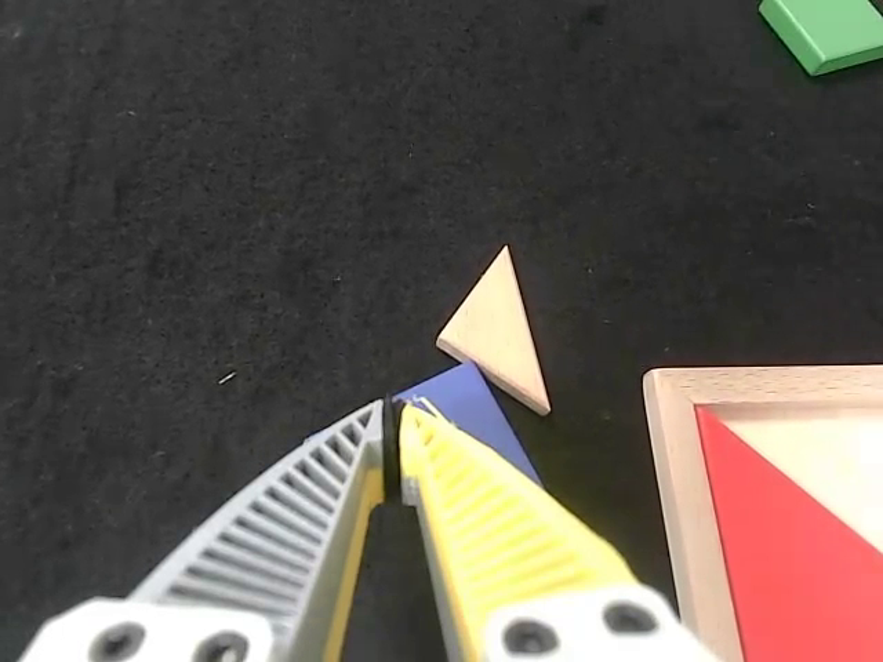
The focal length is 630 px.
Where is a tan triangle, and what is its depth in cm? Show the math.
Pixel: (489, 330)
Opposite edges: (445, 351), (529, 329)
Size in the image = sqrt((529 - 445)^2 + (351 - 329)^2) = 87 px
Real size: about 2.4 cm
Distance = focal length * real size / size in the image = 630 * 2.4 / 87 = 17.4 cm
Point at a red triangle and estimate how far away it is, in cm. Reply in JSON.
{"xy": [805, 573], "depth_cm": 15.1}
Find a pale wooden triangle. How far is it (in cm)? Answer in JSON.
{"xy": [825, 448], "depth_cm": 16.9}
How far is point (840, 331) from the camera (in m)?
0.184
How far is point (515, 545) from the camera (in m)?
0.090
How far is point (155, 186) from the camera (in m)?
0.186
